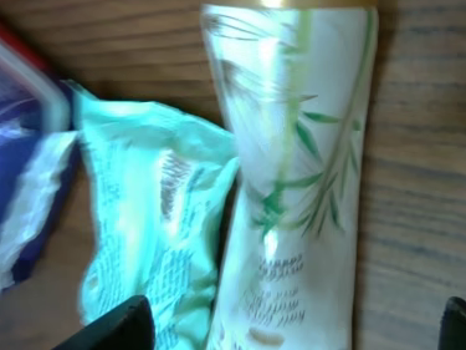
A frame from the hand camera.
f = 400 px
(1) Down or up in the picture: which way must the teal packet @ (158, 155) go to end up at the tube @ (288, 18)?
Solution: up
(2) left or right: which way does the teal packet @ (158, 155) go to reach the tube @ (288, 18)?
Solution: right
(3) To end up at the teal packet @ (158, 155), does the tube @ (288, 18) have to move farther from the camera or closer to it?
Solution: farther
